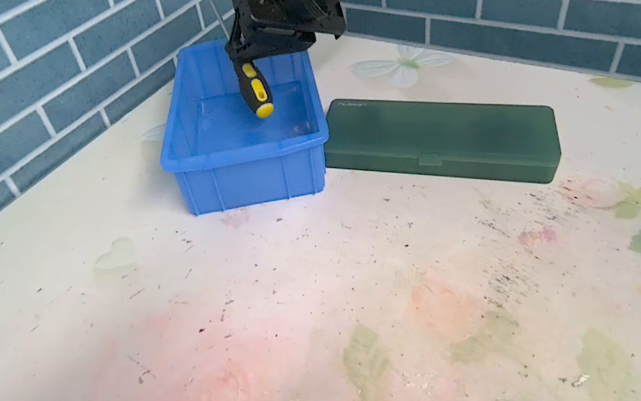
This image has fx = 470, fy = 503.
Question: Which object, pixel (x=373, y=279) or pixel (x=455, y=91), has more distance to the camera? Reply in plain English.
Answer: I'd go with pixel (x=455, y=91).

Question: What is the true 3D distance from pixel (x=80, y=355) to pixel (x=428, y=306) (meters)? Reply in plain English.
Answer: I'd say 0.24 meters.

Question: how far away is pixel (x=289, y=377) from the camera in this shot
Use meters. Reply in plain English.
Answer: Roughly 0.30 meters from the viewpoint.

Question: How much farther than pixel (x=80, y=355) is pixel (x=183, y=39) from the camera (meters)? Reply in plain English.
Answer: Approximately 0.32 meters.

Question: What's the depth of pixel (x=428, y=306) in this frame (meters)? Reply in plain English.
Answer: 0.32 meters, roughly.

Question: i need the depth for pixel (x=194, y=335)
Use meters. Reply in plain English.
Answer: Depth: 0.32 meters.

